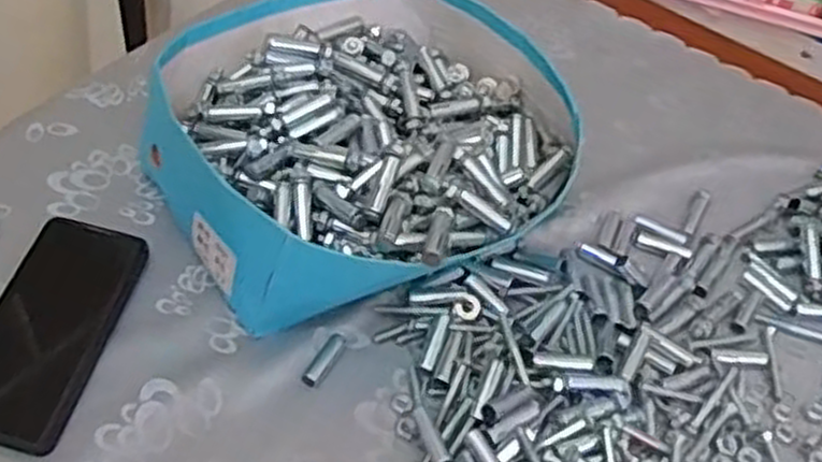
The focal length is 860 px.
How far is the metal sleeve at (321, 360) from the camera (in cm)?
55.5
